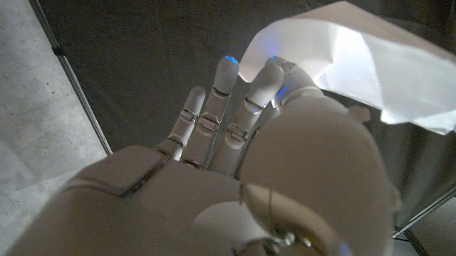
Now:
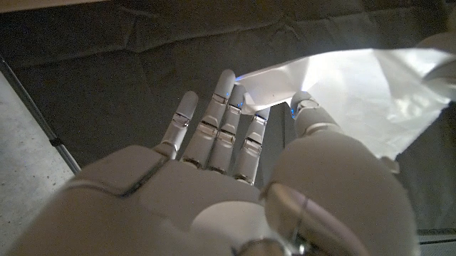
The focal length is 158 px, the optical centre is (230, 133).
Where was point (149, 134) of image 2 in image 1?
[152, 72]
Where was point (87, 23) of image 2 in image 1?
out of view
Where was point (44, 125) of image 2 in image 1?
[47, 30]
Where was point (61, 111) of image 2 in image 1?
[67, 20]
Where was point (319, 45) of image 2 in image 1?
hidden
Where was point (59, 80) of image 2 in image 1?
out of view
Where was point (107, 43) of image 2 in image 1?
out of view
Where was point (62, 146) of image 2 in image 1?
[64, 57]
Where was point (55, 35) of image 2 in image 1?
out of view
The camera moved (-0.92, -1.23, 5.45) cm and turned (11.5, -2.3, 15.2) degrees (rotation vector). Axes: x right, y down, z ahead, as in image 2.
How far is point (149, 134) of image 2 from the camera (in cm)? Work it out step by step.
Same point in image 1: (152, 72)
Lens distortion: small
Without the rotation = (152, 72) rotated by (-11.5, 2.3, -15.2) degrees = (154, 127)
Parallax in y = 127 - 134 = -7 px, too small to triangulate
Estimated depth: about 51.2 cm
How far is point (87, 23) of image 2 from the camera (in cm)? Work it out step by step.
Same point in image 1: out of view, so can't triangulate
Estimated depth: about 39.0 cm
